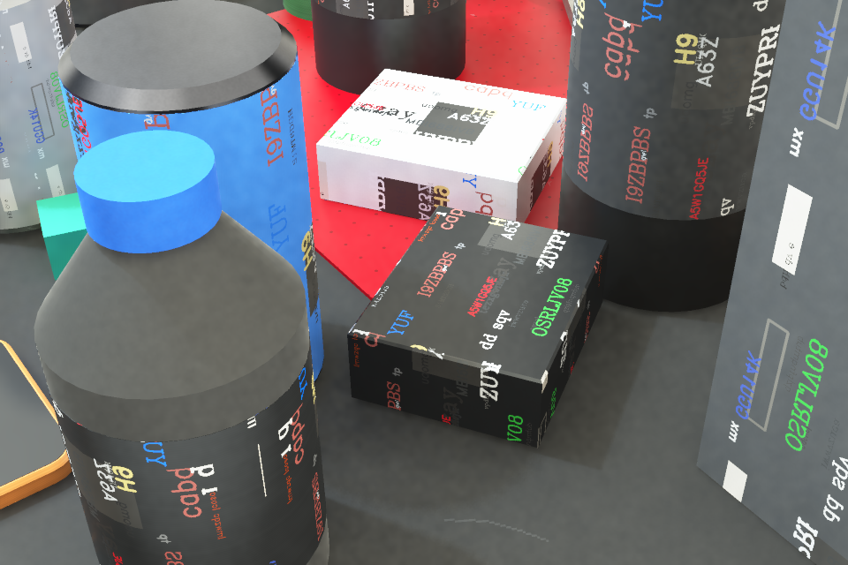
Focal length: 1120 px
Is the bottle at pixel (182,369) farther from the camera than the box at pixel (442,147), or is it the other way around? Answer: The box
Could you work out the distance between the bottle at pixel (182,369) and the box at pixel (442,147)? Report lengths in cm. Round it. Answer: 22 centimetres
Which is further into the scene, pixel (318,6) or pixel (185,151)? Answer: Pixel (318,6)
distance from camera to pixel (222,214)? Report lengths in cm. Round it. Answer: 26 centimetres
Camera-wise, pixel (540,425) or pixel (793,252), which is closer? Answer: Pixel (793,252)
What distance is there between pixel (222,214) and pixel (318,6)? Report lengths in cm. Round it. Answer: 30 centimetres
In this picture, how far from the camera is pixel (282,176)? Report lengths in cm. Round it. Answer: 32 centimetres
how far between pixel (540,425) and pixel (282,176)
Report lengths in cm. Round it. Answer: 11 centimetres
